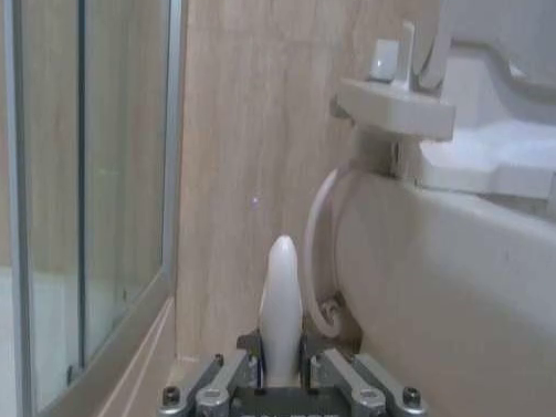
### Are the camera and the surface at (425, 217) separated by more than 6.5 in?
Yes.

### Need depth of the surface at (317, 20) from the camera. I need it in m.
0.762 m.

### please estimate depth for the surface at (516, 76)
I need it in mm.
480 mm.

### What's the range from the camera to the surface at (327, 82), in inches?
30.3 in.

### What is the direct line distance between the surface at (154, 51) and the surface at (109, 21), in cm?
16.5 cm.

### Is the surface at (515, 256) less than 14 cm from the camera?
No.

